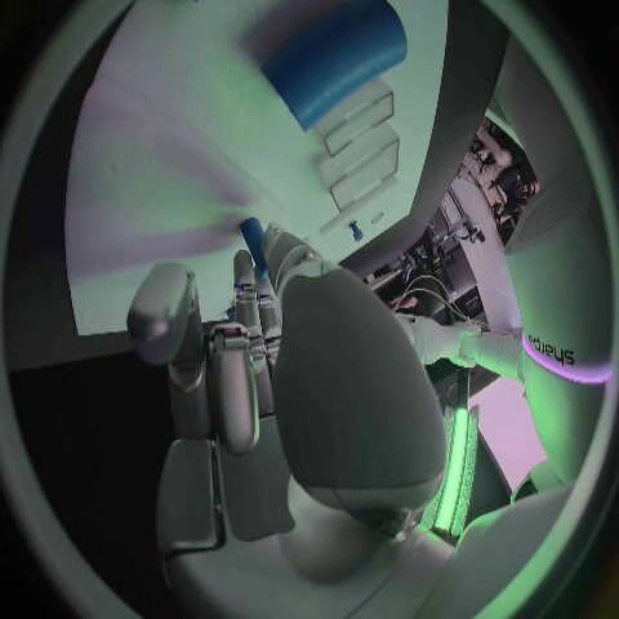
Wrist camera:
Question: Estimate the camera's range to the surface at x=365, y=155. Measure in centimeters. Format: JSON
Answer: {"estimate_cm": 10.8}

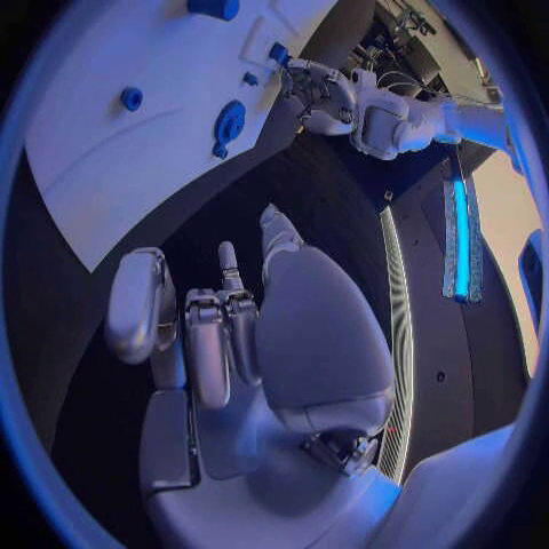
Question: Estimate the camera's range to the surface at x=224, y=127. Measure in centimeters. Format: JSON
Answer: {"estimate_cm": 18.3}

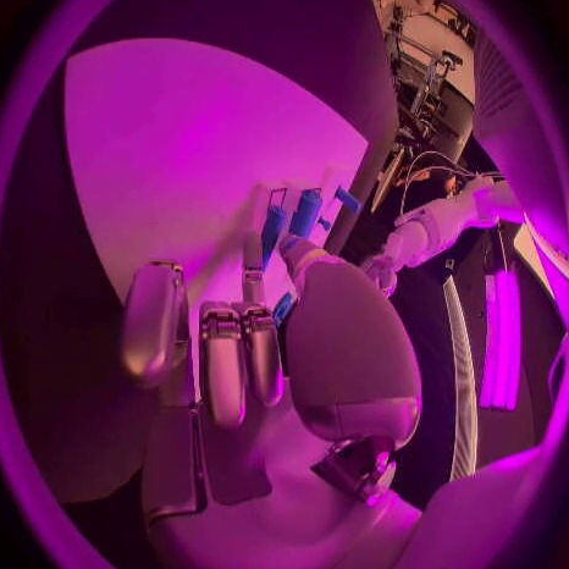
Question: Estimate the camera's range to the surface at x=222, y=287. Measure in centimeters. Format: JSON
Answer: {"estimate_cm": 15.3}

